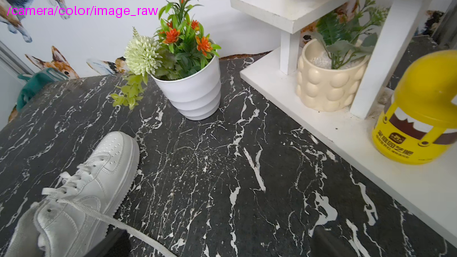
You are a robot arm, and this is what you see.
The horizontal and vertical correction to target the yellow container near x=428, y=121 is twenty-one centimetres to the right and one centimetre up.
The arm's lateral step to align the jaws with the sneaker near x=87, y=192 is twenty centimetres to the left.
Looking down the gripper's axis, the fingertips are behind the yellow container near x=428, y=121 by twelve centimetres.
